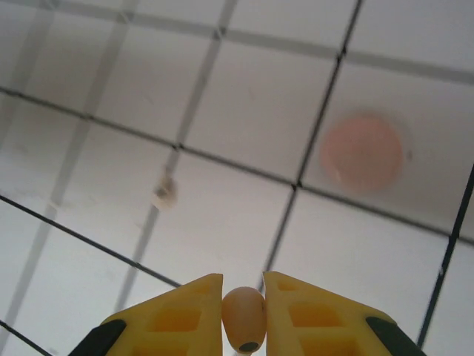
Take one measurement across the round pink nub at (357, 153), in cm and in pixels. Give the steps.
Real span ≈ 4.9 cm
Edges: (320, 163), (401, 143)
Span in the image = √((401 − 320)² + (163 − 143)²) = 83 px
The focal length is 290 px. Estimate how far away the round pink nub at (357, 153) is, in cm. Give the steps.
Depth = focal length × real span ÷ span in the image = 290 × 4.9 ÷ 83 = 17.1 cm
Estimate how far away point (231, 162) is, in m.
0.22
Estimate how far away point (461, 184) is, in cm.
17.9
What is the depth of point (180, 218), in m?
0.23
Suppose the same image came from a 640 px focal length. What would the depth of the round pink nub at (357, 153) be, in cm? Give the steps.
Depth = focal length × real span ÷ span in the image = 640 × 4.9 ÷ 83 = 37.8 cm
